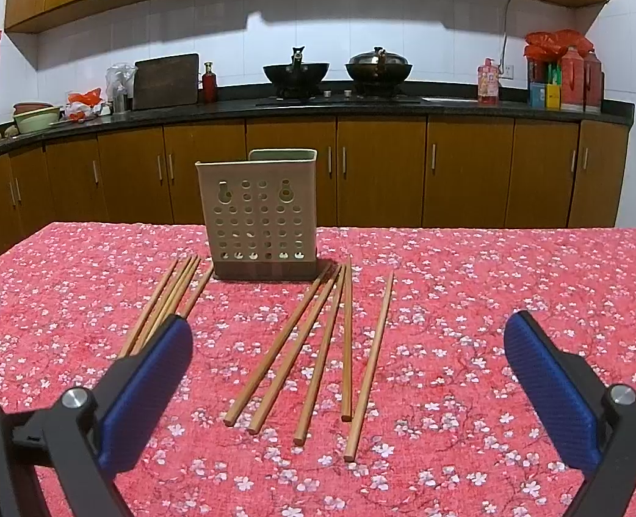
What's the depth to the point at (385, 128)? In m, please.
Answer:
1.44
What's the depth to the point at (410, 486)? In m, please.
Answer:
0.20
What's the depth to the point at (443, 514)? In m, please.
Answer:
0.18
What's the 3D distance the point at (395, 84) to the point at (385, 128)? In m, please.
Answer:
0.33
